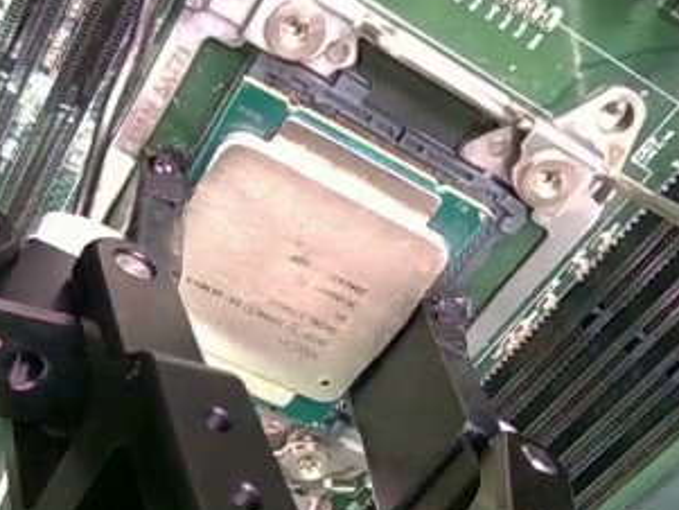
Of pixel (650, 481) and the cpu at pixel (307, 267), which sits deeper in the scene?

pixel (650, 481)

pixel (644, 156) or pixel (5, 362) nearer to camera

pixel (5, 362)

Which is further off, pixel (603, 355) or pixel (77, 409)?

pixel (603, 355)

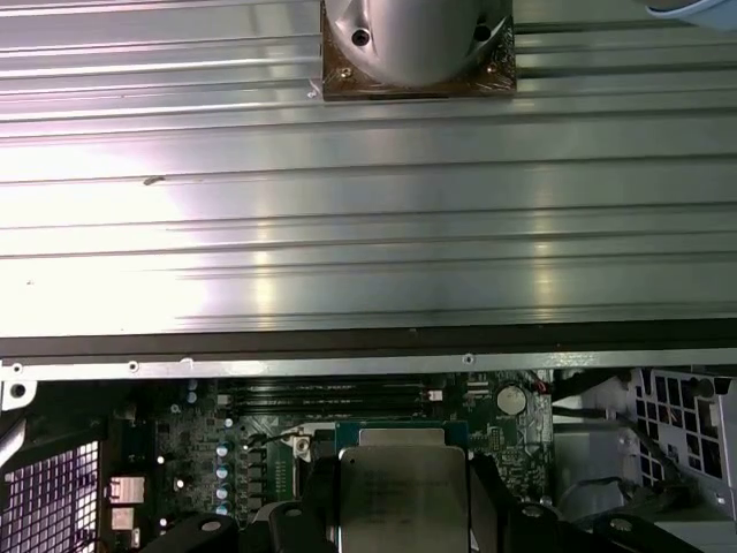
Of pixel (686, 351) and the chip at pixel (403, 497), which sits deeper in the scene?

pixel (686, 351)

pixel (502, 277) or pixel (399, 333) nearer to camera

pixel (399, 333)

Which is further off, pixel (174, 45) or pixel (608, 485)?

pixel (174, 45)

